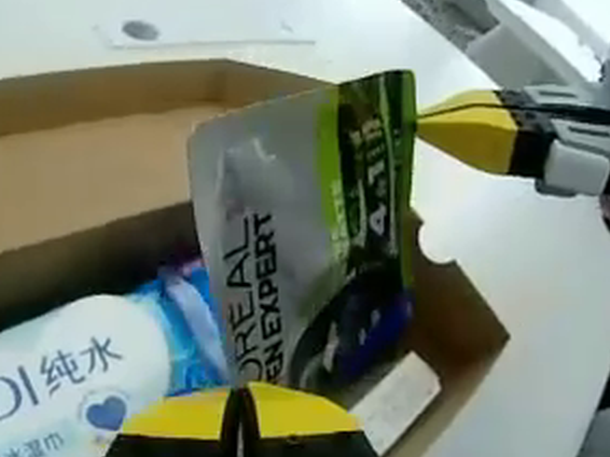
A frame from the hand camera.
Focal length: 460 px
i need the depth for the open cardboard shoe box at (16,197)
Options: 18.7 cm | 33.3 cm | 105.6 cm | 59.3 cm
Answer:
18.7 cm
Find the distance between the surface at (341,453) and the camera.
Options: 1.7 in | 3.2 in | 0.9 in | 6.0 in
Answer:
3.2 in
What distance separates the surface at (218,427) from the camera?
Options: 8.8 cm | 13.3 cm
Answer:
8.8 cm
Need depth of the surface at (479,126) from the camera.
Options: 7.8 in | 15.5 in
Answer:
7.8 in
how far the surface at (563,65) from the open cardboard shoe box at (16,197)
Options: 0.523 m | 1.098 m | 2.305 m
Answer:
2.305 m
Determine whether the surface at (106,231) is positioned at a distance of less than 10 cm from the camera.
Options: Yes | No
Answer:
No
